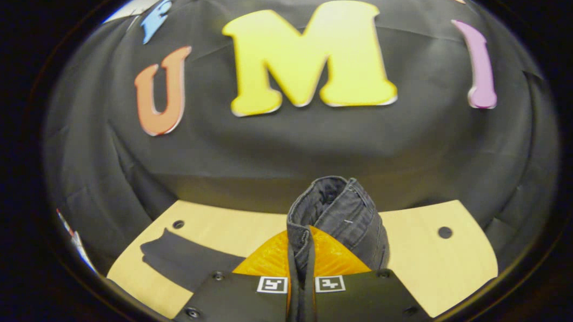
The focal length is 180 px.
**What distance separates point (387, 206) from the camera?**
approximately 441 mm

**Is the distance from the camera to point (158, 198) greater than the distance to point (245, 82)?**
yes

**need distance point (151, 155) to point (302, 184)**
approximately 610 mm

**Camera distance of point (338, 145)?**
approximately 390 mm

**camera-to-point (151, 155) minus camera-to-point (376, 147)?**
approximately 173 mm

